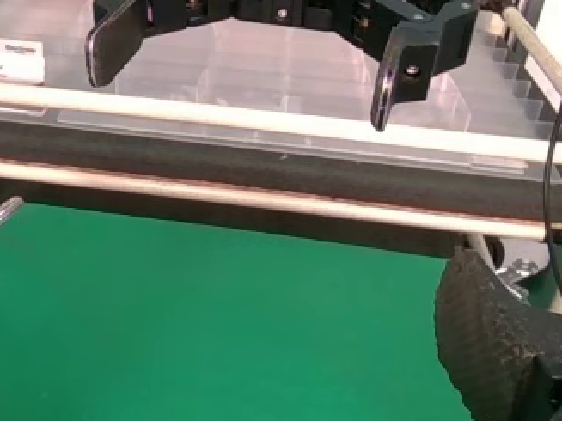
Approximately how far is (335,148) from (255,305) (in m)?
0.37

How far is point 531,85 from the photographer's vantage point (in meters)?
1.25

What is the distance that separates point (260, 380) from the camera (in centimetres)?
63.8

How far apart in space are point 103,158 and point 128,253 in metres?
0.27

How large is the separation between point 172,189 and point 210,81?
0.23m

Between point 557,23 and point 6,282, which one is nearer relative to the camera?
point 6,282

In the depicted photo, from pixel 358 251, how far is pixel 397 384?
0.641ft

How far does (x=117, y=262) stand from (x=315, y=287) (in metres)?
0.20

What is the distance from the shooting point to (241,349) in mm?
666

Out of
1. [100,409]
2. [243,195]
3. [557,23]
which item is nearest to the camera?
[100,409]

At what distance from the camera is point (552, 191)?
99.6cm

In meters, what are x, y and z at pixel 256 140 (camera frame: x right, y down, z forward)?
(-0.037, -0.096, 1.038)

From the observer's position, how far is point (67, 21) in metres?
1.27

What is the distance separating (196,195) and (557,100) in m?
0.55

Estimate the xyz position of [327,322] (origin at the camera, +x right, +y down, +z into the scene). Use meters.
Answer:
(0.041, 0.106, 0.719)

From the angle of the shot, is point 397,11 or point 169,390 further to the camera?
point 169,390

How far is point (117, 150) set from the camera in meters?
0.99

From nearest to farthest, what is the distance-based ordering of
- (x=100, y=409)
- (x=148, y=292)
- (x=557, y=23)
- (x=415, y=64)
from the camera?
(x=415, y=64)
(x=100, y=409)
(x=148, y=292)
(x=557, y=23)

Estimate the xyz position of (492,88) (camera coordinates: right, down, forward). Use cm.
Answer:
(31.7, -18.7, 121.8)

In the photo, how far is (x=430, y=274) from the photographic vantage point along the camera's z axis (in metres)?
0.81

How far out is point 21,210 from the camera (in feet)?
2.61

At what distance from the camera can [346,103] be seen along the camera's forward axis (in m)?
1.12

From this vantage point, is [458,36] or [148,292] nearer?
[458,36]
